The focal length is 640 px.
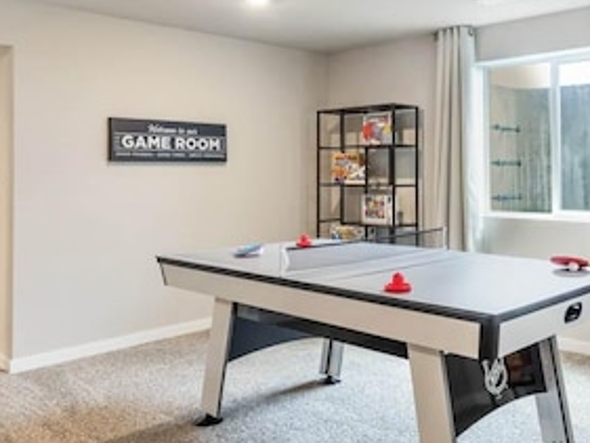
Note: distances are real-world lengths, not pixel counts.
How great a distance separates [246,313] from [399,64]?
2.84 metres

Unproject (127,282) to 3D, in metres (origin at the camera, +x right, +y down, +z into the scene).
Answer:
(-1.15, 0.43, 4.87)

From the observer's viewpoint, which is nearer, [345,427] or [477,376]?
[477,376]

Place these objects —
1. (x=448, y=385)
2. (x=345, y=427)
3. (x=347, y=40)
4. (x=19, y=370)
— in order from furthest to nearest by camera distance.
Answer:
(x=347, y=40) → (x=19, y=370) → (x=345, y=427) → (x=448, y=385)

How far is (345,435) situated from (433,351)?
3.62 ft

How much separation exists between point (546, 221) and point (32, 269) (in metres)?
3.40

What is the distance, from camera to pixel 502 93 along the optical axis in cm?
467

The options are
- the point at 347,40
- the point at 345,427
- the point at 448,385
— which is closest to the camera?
the point at 448,385

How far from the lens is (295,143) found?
18.8 feet

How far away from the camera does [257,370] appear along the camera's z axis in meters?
4.06

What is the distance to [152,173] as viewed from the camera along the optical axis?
16.2 ft

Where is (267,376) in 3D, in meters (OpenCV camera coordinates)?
(-0.14, 0.93, 3.93)

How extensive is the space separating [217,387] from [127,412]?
0.55 metres

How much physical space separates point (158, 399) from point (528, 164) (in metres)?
2.93

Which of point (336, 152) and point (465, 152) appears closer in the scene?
point (465, 152)

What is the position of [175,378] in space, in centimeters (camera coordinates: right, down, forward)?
(-68, 94, 403)

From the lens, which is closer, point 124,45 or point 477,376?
point 477,376

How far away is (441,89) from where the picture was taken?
4697 millimetres

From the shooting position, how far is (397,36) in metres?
5.06

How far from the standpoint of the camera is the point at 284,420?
3.25 metres

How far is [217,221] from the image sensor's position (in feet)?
17.4

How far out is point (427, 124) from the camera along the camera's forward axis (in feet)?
16.3

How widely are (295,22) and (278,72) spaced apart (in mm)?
931
